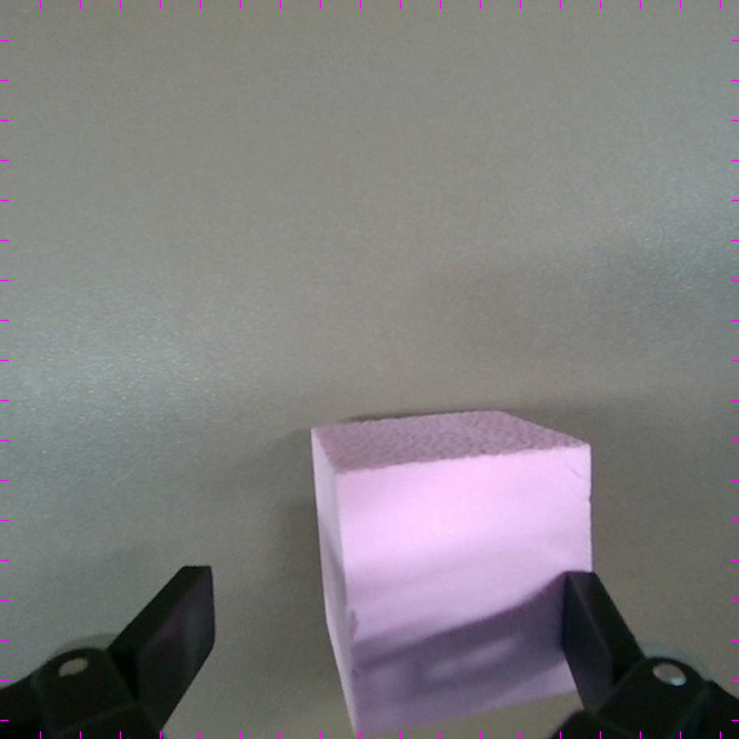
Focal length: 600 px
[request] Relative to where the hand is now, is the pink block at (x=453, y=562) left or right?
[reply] Relative to the gripper, the pink block at (x=453, y=562) is on the right.
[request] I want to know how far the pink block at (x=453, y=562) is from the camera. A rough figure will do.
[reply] The z-distance from the camera to the pink block at (x=453, y=562) is 14 cm.
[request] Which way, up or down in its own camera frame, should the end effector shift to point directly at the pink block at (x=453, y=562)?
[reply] In this camera frame, the fingers aim at the pink block at (x=453, y=562) once they move up.
